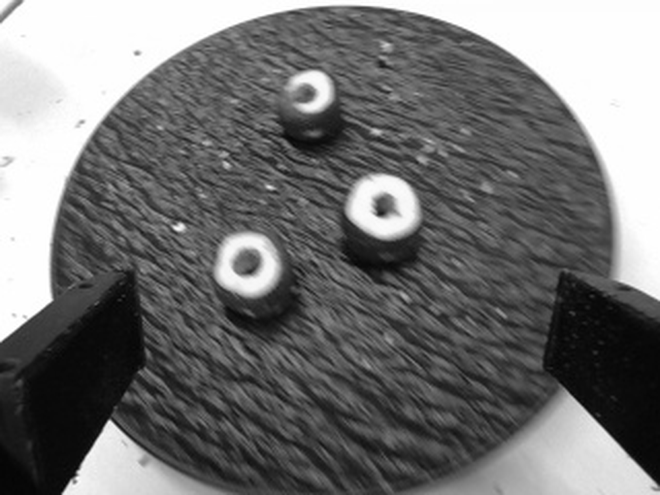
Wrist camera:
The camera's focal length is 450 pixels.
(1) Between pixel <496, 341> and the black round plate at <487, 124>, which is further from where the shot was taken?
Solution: The black round plate at <487, 124>
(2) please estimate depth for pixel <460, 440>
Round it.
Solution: Approximately 13 cm
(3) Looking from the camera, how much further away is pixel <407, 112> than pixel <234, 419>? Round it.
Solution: Approximately 5 cm
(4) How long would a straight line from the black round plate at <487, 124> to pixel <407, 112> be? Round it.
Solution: Approximately 3 cm
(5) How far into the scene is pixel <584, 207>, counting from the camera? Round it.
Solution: Approximately 16 cm
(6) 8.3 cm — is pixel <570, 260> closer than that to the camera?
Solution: Nope
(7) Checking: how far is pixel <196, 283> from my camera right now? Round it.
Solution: Approximately 17 cm
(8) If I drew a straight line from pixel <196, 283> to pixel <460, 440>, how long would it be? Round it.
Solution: Approximately 11 cm
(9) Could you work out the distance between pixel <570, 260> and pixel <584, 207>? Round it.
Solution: Approximately 2 cm
